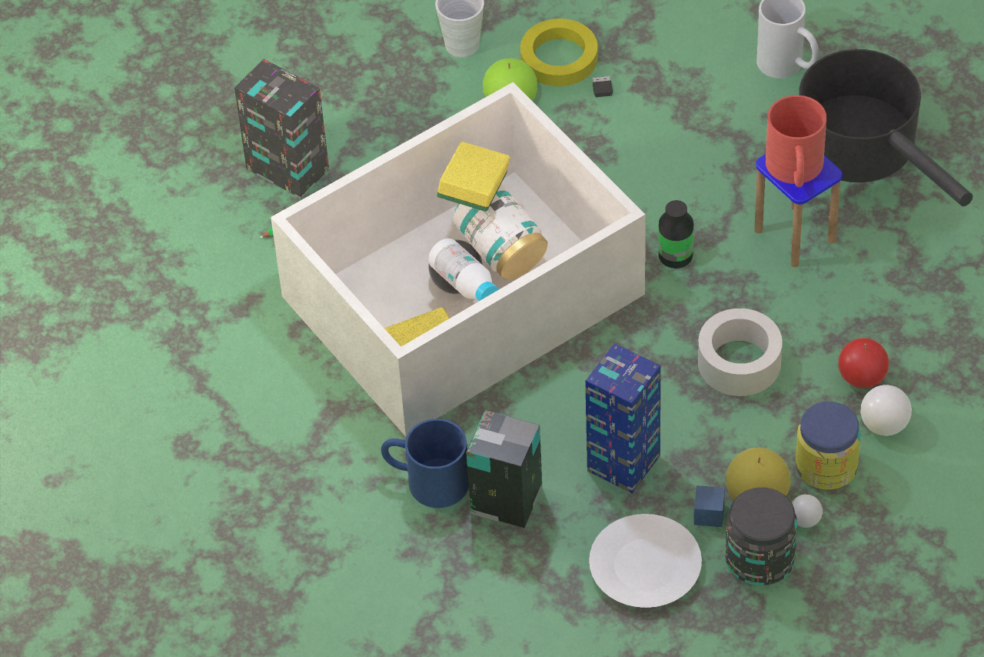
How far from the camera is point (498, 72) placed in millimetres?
4546

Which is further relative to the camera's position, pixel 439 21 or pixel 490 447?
pixel 439 21

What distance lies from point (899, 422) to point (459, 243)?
0.650m

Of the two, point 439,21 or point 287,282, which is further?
point 439,21

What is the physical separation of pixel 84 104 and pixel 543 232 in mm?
715

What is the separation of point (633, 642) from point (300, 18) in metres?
1.192

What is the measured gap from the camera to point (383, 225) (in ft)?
14.468

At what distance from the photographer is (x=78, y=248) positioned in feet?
14.649

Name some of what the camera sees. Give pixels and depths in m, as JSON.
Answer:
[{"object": "mug", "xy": [782, 38], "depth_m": 4.549}, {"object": "box", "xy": [504, 468], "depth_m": 4.052}]

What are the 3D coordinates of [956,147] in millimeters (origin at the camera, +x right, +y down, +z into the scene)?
(659, -257, 4521)

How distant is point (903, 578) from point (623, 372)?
447mm

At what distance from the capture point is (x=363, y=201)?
171.02 inches

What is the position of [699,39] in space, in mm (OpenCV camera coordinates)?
(304, -422, 4668)

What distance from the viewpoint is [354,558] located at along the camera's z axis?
4.127 metres

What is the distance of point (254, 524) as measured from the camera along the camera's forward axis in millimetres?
4165

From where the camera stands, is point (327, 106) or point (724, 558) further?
point (327, 106)

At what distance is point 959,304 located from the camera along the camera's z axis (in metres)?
4.347

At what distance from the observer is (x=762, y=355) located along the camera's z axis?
4.245 meters
